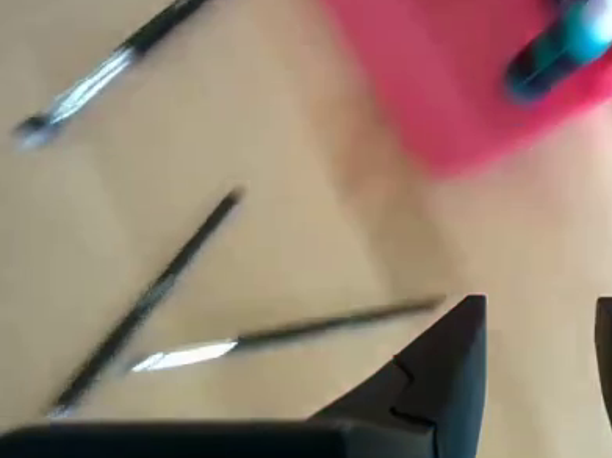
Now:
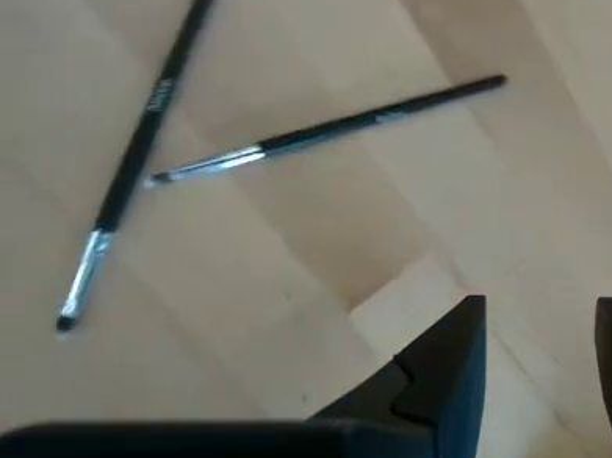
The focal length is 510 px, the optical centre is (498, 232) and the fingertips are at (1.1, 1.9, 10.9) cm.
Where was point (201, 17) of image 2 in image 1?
[201, 241]
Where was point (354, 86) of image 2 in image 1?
[317, 294]
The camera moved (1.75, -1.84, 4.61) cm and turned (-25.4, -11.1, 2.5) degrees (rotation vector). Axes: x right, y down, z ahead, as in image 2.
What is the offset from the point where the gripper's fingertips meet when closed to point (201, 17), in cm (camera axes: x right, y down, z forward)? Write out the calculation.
Same point in image 1: (201, 241)
Lens distortion: small
With the camera's turn undone = (201, 241) rotated by (25.4, 11.1, -2.5) degrees = (299, 22)
Parallax in x = 299 - 201 = 98 px
Pixels from centre = 299 - 498 = -199 px
Depth = (focal length * move right - pixels from centre * move ahead) / parallax = (510 * 1.75 - (-199) * 4.61) / 98 = (892.5 - (-917.39)) / 98 = 1809.89 / 98 = 18.5 cm
Right of the camera: about -10.9 cm
Down from the camera: about -7.9 cm
Offset = (right, down, depth) - fingertips = (-10.9, -7.9, 18.5) - (1.1, 1.9, 10.9) = (-12.0, -9.8, 7.6) cm
Would the fingertips close on that exact spot? no
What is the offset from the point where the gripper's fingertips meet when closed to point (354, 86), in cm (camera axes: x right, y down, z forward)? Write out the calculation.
Same point in image 1: (317, 294)
Lens distortion: small
With the camera's turn undone = (317, 294) rotated by (25.4, 11.1, -2.5) degrees = (416, 69)
Parallax in x = 416 - 354 = 62 px
Pixels from centre = 416 - 498 = -82 px
Depth = (focal length * move right - pixels from centre * move ahead) / parallax = (510 * 1.75 - (-82) * 4.61) / 62 = (892.5 - (-378.02)) / 62 = 1270.52 / 62 = 20.5 cm
Right of the camera = (x - centre x) * depth / focal length = (354 - 498) * 20.5 / 510 = -5.8 cm
Down from the camera = (y - centre y) * depth / focal length = (86 - 232) * 20.5 / 510 = -5.9 cm
Offset = (right, down, depth) - fingertips = (-5.8, -5.9, 20.5) - (1.1, 1.9, 10.9) = (-6.9, -7.8, 9.6) cm
Would the fingertips close on that exact spot? no
